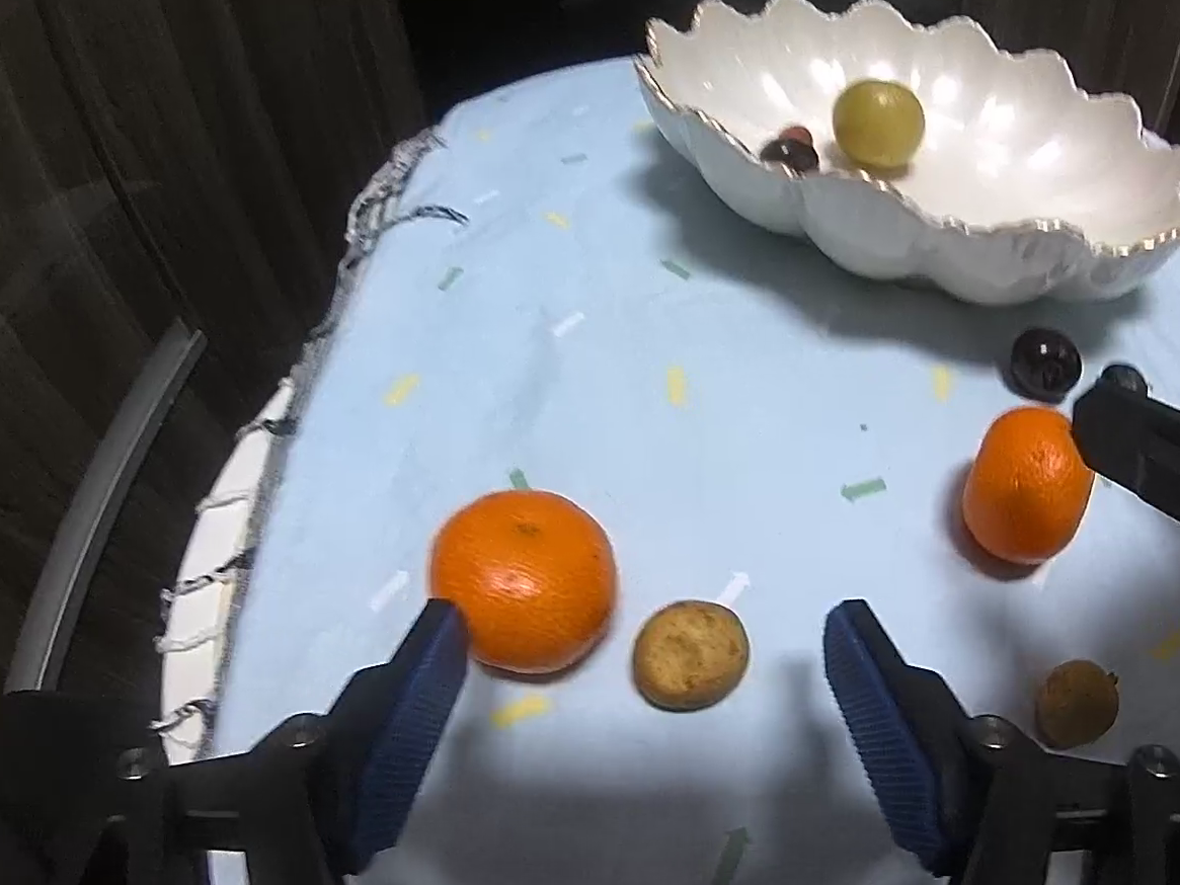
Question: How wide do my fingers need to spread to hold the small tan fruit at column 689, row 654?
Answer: ~2.6 cm.

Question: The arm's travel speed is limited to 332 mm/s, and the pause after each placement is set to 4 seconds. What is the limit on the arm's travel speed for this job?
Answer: 332 mm/s

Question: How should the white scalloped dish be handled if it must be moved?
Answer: It should be lifted gently and kept level, as its rim may chip and its contents may roll out.

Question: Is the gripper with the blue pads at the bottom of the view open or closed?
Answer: The gripper is open, with a clear gap between its two fingers.

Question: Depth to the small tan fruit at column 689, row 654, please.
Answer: ~12.9 cm.

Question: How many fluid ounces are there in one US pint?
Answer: There are 16 US fluid ounces in one US pint.

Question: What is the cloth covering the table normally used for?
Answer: It is normally used to protect and decorate the surface of a table.

